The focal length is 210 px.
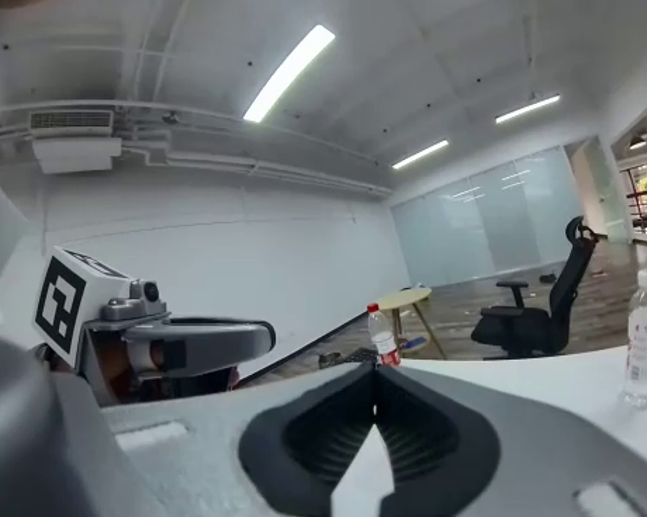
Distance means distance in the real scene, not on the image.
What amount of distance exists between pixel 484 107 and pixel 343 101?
272.0 cm

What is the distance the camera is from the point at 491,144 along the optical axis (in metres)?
3.017

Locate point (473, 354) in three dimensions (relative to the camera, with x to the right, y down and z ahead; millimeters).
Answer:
(1222, 832, 1386)

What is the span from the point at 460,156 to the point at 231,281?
4671 mm

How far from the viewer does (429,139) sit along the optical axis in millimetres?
3861

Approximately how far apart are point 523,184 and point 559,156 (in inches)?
35.97

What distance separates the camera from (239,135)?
2.568 metres

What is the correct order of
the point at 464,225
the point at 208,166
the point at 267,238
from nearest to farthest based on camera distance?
1. the point at 208,166
2. the point at 267,238
3. the point at 464,225

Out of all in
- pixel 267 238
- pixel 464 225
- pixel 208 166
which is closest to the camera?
pixel 208 166

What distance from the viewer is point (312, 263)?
10.973 ft

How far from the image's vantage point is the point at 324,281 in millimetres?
3393

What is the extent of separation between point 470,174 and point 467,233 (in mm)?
1244

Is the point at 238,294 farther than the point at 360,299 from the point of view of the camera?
No

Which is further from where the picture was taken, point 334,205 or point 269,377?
point 334,205

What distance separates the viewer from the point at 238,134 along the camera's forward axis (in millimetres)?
2543

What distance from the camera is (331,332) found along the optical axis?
10.687 feet

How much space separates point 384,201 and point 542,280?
12.312 ft

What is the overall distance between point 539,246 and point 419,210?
2640 millimetres

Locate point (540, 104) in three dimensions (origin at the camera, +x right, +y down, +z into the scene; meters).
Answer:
(2.998, -2.380, 1.642)

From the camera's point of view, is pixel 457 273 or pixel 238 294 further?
pixel 457 273

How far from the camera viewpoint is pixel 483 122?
9.975 ft

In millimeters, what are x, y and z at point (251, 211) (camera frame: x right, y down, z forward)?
(-1004, -639, 2920)

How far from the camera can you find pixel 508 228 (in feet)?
9.957
